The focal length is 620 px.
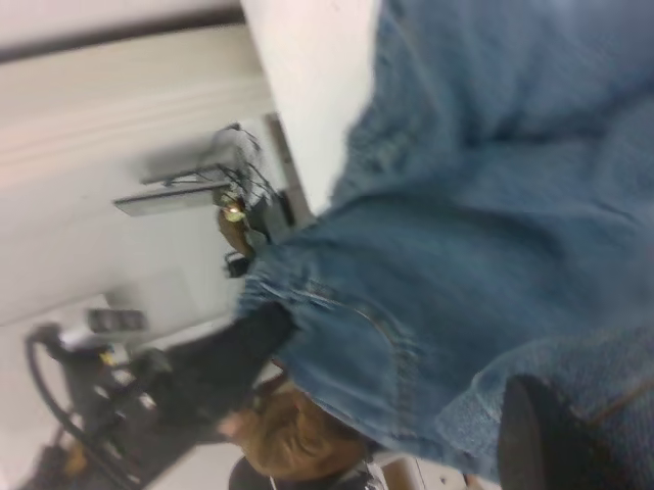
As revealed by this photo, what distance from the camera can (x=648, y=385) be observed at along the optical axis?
112mm

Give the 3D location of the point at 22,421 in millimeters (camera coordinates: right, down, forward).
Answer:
(-1422, 817, 2991)

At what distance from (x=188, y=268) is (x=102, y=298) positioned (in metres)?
0.439

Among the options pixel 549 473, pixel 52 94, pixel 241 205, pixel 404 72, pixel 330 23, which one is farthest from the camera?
pixel 241 205

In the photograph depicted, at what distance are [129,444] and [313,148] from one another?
0.585m

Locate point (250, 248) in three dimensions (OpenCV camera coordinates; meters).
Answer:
(-0.321, -0.007, 2.820)

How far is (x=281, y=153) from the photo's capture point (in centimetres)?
179.1

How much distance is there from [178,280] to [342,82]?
2709mm

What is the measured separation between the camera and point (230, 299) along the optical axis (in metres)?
3.321

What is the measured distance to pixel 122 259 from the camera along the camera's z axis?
10.216 ft

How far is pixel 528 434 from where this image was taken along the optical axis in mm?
102

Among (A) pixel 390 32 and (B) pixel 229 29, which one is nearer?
(A) pixel 390 32

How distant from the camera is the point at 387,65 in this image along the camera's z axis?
444mm

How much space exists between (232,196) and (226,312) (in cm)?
86.6

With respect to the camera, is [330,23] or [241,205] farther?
[241,205]

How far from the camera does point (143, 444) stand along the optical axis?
0.317 meters

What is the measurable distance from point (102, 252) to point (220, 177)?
0.890 metres

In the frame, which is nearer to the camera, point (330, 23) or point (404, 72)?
point (404, 72)

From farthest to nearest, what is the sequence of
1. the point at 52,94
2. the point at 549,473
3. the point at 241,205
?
the point at 241,205 → the point at 52,94 → the point at 549,473

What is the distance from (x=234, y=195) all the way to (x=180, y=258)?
694 millimetres

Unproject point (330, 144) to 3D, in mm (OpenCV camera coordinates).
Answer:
(11, -130, 763)

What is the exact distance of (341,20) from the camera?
59.1 cm

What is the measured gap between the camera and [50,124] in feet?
2.961
